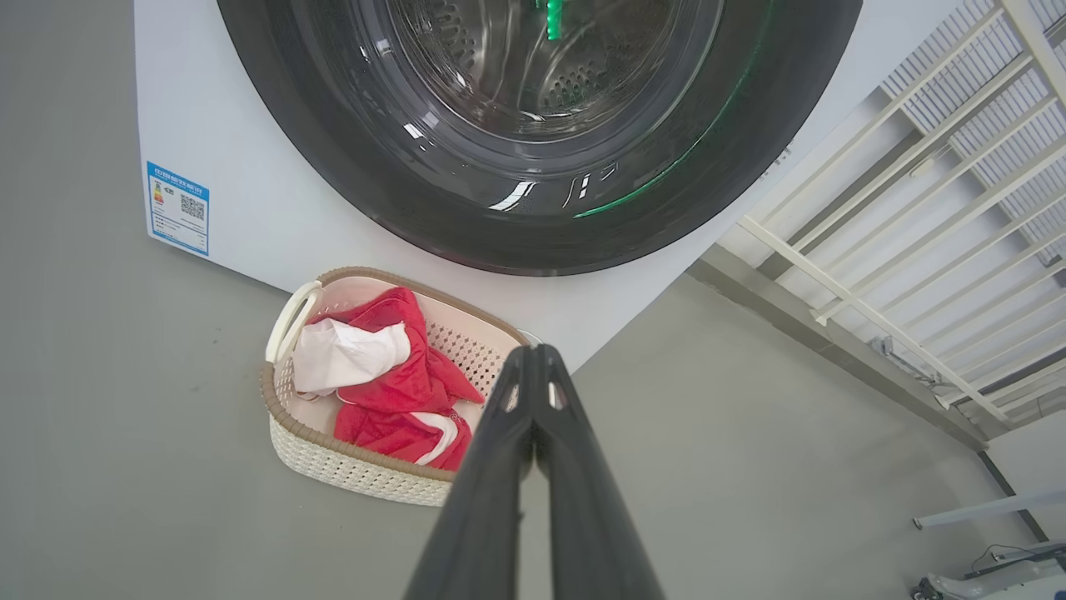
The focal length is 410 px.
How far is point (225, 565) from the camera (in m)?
0.376
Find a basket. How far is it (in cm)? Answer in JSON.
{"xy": [468, 334], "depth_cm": 57.9}
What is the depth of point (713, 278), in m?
1.528
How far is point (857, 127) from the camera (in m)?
1.309
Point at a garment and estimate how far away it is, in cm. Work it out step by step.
Location: (423, 386)
Edges: (337, 393), (462, 373)
Apparent size = √((462 - 337)² + (393 - 373)²) = 127 px
Actual size ≈ 15.9 cm
Depth = focal length · actual size / apparent size = 410 · 15.9 / 127 = 51.3 cm
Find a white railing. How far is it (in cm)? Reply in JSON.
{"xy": [956, 327], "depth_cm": 174.5}
